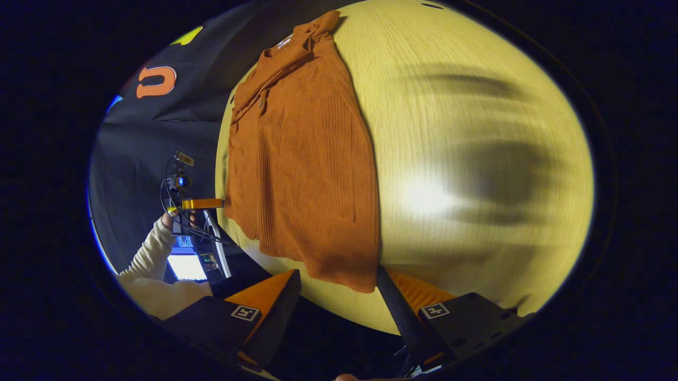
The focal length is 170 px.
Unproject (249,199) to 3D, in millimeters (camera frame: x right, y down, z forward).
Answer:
(-179, 11, 302)

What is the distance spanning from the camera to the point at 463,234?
10.1 centimetres

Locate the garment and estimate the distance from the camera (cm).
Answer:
[301, 159], 19.7 cm

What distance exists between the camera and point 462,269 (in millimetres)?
99

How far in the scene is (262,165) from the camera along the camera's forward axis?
23.8 centimetres

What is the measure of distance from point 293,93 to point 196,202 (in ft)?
1.288

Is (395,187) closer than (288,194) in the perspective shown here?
Yes

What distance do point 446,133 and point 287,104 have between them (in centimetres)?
22.1

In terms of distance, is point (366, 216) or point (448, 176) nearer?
point (448, 176)

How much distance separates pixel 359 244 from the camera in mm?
154

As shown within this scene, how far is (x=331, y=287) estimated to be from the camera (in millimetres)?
200

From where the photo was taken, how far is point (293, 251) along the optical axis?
22.3 cm

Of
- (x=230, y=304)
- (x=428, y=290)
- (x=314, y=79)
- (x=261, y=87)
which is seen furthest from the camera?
(x=261, y=87)

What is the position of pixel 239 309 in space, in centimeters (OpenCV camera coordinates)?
(-5.8, 7.5, 6.3)

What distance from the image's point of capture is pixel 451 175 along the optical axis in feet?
0.349

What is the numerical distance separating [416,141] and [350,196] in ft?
0.265

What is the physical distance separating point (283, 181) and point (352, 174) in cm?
11.1

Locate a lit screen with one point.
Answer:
(185, 266)

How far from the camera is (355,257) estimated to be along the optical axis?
0.513ft
